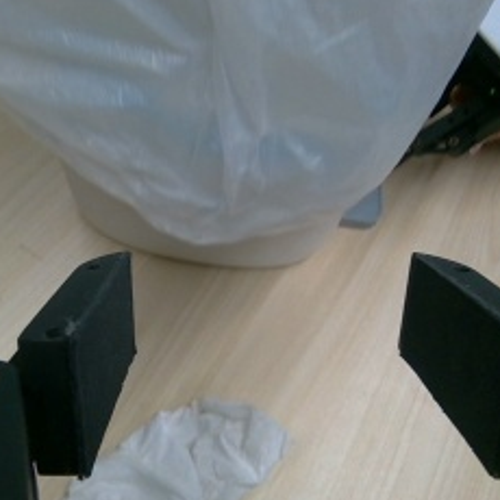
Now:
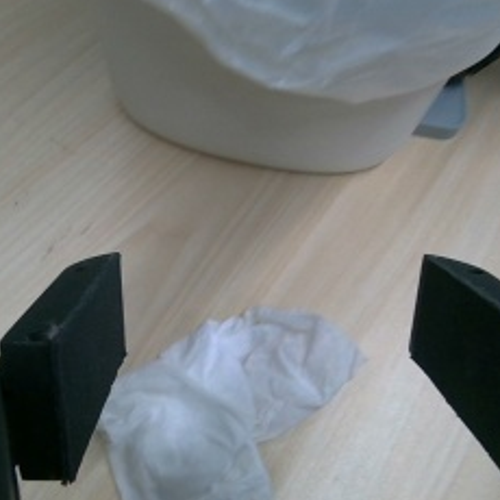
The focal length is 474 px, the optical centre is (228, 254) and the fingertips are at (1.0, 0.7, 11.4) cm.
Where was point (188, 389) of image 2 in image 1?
[144, 476]
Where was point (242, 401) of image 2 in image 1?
[189, 484]
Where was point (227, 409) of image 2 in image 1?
[176, 492]
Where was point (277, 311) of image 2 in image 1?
[218, 402]
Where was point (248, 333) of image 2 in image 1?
[195, 422]
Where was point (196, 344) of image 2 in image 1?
[150, 434]
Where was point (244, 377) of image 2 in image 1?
[191, 462]
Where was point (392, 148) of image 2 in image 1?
[321, 240]
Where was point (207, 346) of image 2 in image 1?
[160, 435]
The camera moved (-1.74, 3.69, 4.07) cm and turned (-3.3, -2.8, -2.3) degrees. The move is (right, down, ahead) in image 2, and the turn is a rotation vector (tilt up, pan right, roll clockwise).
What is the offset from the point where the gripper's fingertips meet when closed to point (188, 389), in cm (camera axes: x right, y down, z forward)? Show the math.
Same point in image 1: (144, 476)
Lens distortion: small
Corrected for the turn = (144, 476) rotated by (3.3, 2.8, 2.3) degrees = (161, 439)
Disparity in y = 439 - 389 = 50 px
Pixels from centre = 439 - 254 = 185 px
Depth = (focal length * move down - pixels from centre * move ahead) / disparity = (474 * 3.69 - 185 * 4.07) / 50 = (1749.06 - 752.95) / 50 = 996.11 / 50 = 19.9 cm
Right of the camera = (x - centre x) * depth / focal length = (188 - 228) * 19.9 / 474 = -1.7 cm
Down from the camera = (y - centre y) * depth / focal length = (389 - 254) * 19.9 / 474 = 5.7 cm
Offset = (right, down, depth) - fingertips = (-1.7, 5.7, 19.9) - (1.0, 0.7, 11.4) = (-2.7, 5.0, 8.5) cm
Between the fingers? no
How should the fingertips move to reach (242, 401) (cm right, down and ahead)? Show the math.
Same point in image 1: (189, 484)
Lens distortion: small
Corrected for the turn = (189, 484) rotated by (3.3, 2.8, 2.3) degrees = (205, 449)
Disparity in y = 449 - 401 = 48 px
Pixels from centre = 449 - 254 = 195 px
Depth = (focal length * move down - pixels from centre * move ahead) / disparity = (474 * 3.69 - 195 * 4.07) / 48 = (1749.06 - 793.65) / 48 = 955.41 / 48 = 19.9 cm
Right of the camera = (x - centre x) * depth / focal length = (242 - 228) * 19.9 / 474 = 0.6 cm
Down from the camera = (y - centre y) * depth / focal length = (401 - 254) * 19.9 / 474 = 6.2 cm
Offset = (right, down, depth) - fingertips = (0.6, 6.2, 19.9) - (1.0, 0.7, 11.4) = (-0.4, 5.5, 8.5) cm
Between the fingers? no
